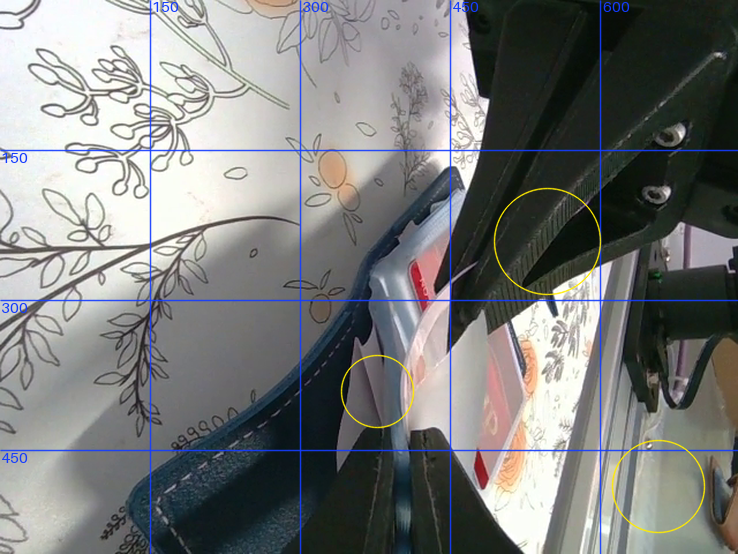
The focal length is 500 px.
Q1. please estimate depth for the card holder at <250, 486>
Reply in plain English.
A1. Approximately 10.2 cm.

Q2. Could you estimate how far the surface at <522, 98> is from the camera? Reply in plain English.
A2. I'd say 11.7 cm.

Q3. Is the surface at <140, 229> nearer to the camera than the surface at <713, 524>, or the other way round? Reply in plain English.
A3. That's the surface at <140, 229>.

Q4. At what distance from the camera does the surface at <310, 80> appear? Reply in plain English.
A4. That's 14.7 cm.

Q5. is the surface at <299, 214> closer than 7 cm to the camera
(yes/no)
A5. no

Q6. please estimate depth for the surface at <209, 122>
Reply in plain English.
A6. The camera is 11.9 cm from the surface at <209, 122>.

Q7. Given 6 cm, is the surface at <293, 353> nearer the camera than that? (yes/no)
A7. no

